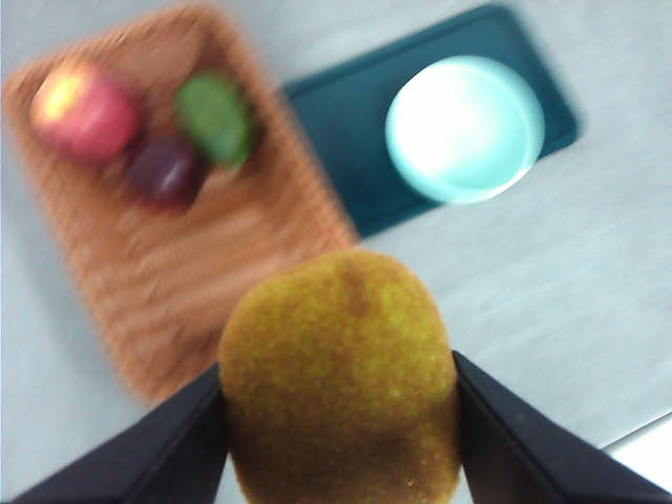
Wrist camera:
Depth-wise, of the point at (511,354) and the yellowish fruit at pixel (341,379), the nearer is the yellowish fruit at pixel (341,379).
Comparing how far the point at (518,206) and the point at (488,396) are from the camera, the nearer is the point at (488,396).
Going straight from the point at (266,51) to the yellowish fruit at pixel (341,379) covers 42.9 cm.
